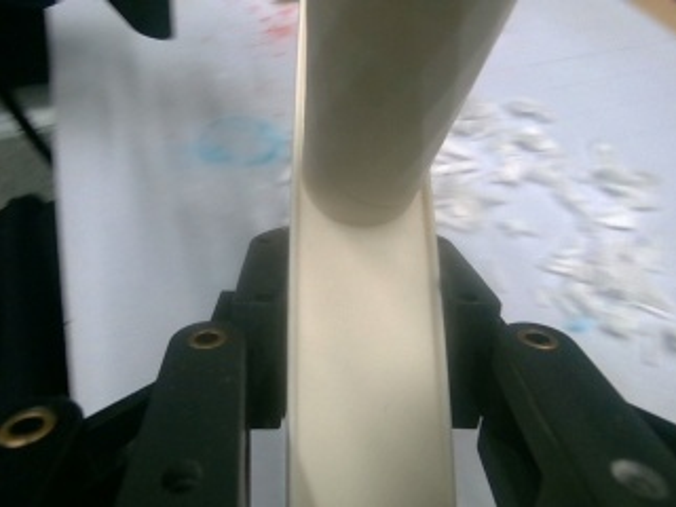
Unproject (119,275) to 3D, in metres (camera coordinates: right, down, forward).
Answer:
(-0.106, 0.011, 0.215)

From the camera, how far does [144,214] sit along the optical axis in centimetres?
23.8

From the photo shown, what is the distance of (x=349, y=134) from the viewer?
0.078 metres

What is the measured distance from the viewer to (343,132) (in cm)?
7.8

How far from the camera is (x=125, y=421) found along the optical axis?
0.066 m

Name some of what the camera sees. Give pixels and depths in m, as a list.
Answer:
- cream brush [368,358]: 0.078 m

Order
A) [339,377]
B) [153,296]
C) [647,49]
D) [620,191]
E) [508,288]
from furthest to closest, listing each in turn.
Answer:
[647,49]
[620,191]
[508,288]
[153,296]
[339,377]

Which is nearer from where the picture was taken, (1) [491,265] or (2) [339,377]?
(2) [339,377]

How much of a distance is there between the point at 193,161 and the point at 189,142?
0.017m

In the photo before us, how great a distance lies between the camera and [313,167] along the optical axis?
9.0cm

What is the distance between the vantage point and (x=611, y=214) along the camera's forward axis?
27.3 cm

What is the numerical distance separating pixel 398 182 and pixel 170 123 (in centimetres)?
23.5

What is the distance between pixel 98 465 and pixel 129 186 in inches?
8.46

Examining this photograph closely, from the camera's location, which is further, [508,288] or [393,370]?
[508,288]

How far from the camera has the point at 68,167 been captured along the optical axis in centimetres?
25.1

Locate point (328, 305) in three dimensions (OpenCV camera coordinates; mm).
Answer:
(-2, 9, 83)

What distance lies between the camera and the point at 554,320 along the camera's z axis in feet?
0.747

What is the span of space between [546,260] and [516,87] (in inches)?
6.07
